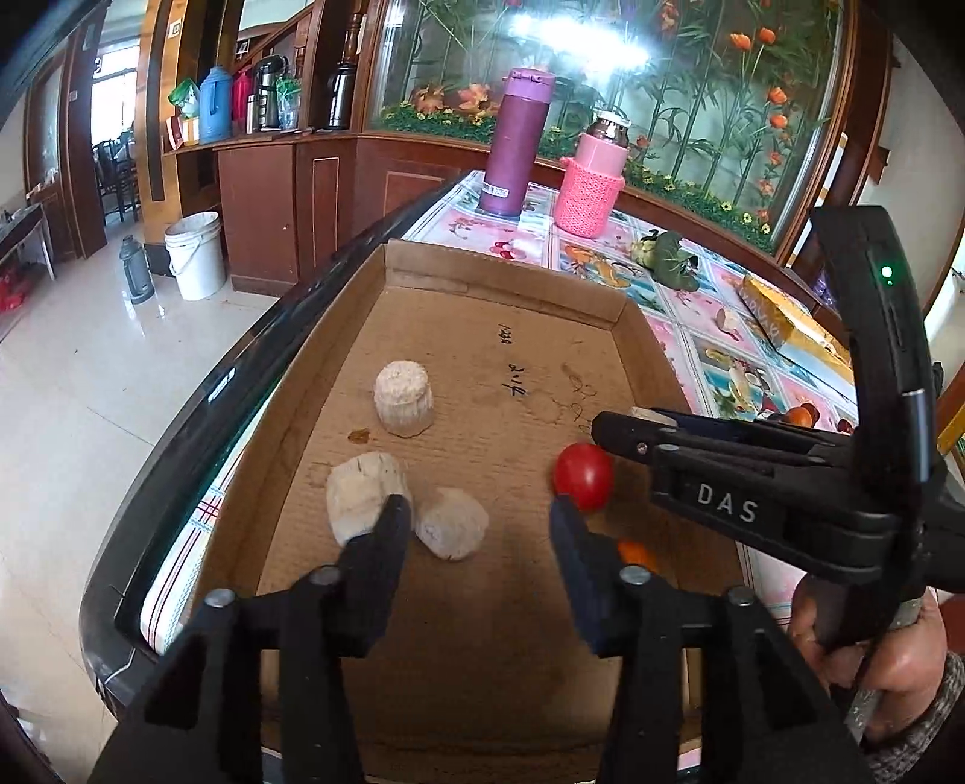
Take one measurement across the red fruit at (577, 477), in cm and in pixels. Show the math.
True size ~ 2.8 cm
Edges: (552, 477), (613, 477)
Size in pixels = 613 - 552 = 61 px
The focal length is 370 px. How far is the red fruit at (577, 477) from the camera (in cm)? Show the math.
Distance from the camera = focal length * true size / size in pixels = 370 * 2.8 / 61 = 17.0 cm
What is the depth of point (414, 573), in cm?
13.8
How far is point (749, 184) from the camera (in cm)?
102.0
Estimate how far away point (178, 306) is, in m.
1.31
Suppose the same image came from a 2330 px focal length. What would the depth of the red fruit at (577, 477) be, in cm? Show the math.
Distance from the camera = focal length * true size / size in pixels = 2330 * 2.8 / 61 = 107.0 cm
